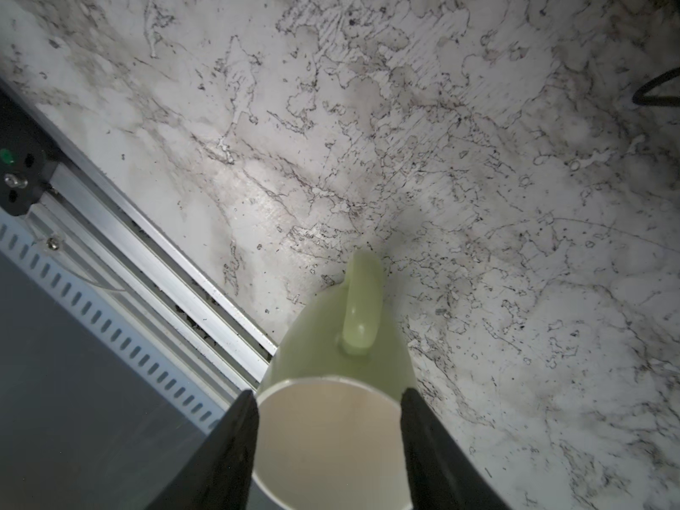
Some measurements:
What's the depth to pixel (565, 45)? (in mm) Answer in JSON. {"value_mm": 153}
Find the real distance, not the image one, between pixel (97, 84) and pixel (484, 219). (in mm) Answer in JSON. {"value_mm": 272}
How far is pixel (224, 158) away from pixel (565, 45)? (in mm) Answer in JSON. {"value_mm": 207}
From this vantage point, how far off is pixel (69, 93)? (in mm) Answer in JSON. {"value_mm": 186}
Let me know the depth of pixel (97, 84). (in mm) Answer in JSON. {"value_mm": 182}
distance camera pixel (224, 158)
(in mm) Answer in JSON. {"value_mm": 190}
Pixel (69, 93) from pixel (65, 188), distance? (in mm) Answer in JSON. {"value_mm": 66}
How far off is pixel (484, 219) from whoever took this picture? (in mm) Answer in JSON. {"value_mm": 187}
